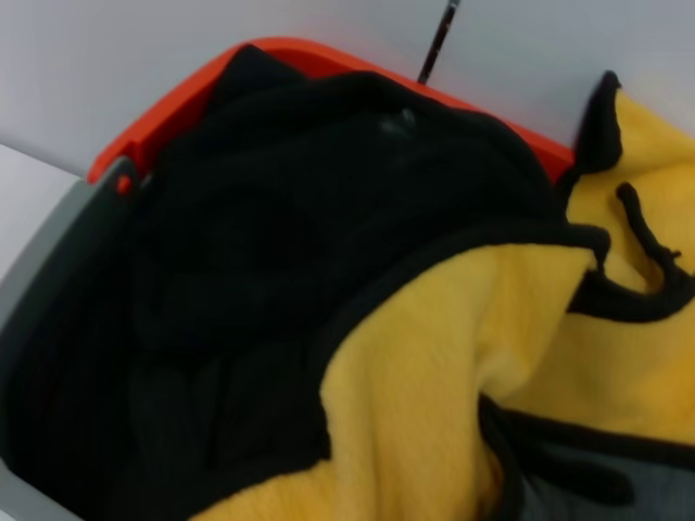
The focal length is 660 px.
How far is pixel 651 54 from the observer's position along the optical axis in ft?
1.011

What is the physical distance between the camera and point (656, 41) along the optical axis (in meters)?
0.305

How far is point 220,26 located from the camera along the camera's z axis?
0.326 metres

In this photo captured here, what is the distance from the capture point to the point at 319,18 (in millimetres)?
321

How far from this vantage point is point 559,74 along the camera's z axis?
1.049 feet

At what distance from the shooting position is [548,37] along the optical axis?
0.313m

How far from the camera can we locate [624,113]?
308 mm

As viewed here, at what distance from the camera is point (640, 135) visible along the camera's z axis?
30.7 cm

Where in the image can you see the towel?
(434, 370)
